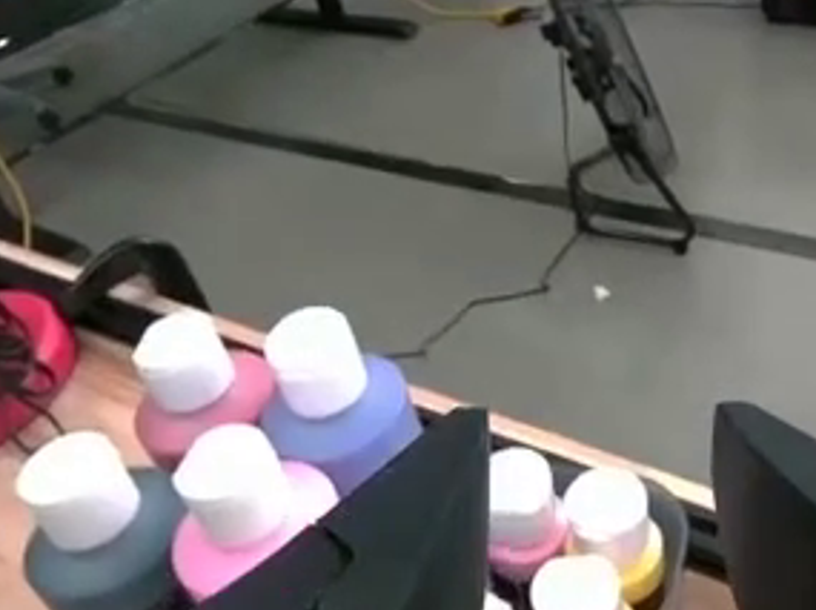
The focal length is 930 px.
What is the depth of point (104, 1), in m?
3.798
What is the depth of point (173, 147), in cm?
282.9
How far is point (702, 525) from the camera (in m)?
0.396
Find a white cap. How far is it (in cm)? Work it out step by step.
Location: (73, 482)
Endpoints: (47, 442), (110, 541)
Span in pixels = √((110 - 47)² + (541 - 442)²) = 117 px
Physical span ≈ 3.4 cm
Distance = focal length × physical span / span in pixels = 930 × 3.4 / 117 = 27.0 cm
